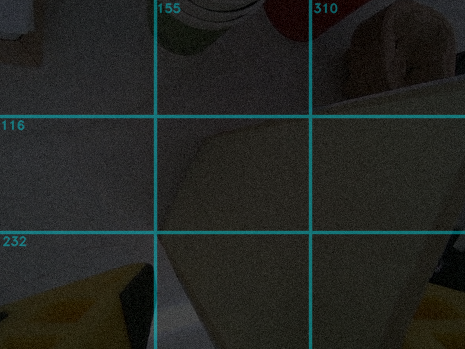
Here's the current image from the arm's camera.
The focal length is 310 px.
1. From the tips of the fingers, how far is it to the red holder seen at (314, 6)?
About 280 mm
